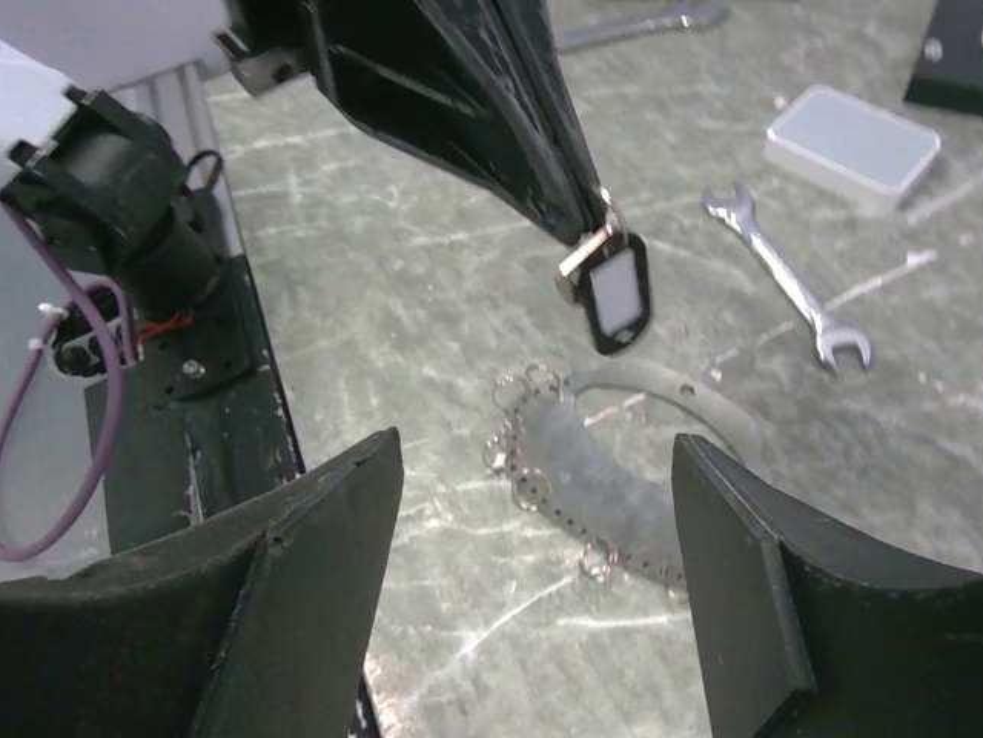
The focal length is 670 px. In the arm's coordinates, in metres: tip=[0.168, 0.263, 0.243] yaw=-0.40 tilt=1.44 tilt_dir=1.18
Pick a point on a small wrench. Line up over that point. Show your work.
Small wrench: at (837, 337)
Where the gripper would land: (601, 645)
Offset right in the picture: about 0.153 m
Offset up in the picture: about 0.174 m
Picture right, in the arm's axes = (cos(yaw), sin(yaw)) = (cos(-0.40), sin(-0.40)) = (0.921, -0.389)
Picture up, in the arm's axes = (-sin(yaw), cos(yaw)) = (0.389, 0.921)
Move = offset right * picture right + offset up * picture up = 0.153 * (0.921, -0.389) + 0.174 * (0.389, 0.921) = (0.209, 0.101) m
Goal = tip + move = (0.168, 0.263) + (0.209, 0.101) = (0.377, 0.364) m
Distance to move = sqrt(0.209^2 + 0.101^2) = 0.232 m
Lined up to begin with (within 0.02 m)? 0.232 >= 0.02, so no
